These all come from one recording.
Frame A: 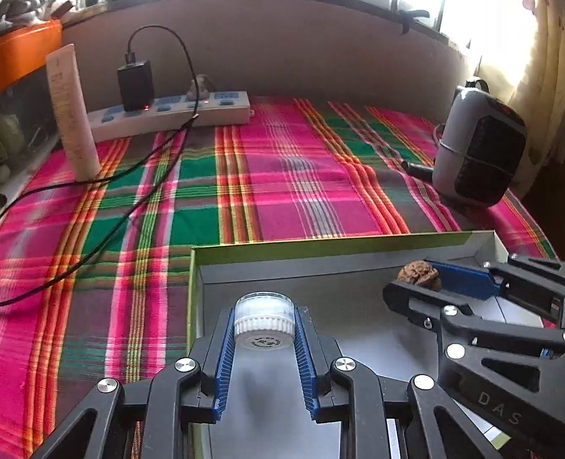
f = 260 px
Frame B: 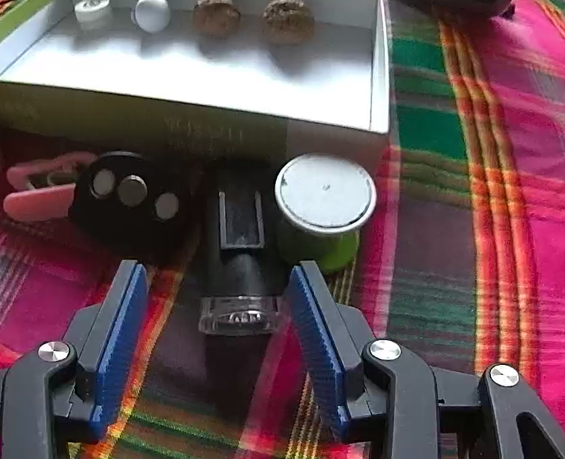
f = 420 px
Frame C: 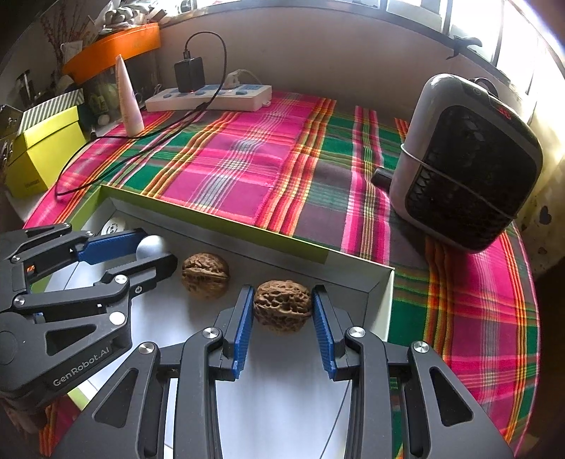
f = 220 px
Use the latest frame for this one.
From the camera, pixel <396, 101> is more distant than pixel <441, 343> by 0.224 m.
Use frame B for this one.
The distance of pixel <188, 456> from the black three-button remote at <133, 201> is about 0.090 m.
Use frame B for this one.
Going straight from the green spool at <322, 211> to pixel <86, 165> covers 0.100 m.
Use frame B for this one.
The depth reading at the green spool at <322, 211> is 0.132 m.
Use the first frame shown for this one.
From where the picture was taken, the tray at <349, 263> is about 0.164 m away.
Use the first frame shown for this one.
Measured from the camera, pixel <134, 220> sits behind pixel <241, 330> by 0.084 m.
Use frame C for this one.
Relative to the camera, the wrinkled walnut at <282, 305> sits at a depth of 0.104 m.
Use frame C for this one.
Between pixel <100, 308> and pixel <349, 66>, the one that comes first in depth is pixel <100, 308>.
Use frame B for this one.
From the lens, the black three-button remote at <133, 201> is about 0.141 m away.
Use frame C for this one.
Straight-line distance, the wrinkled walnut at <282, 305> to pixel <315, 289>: 0.020 m.
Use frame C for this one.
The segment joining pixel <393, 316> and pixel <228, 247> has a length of 0.120 m.
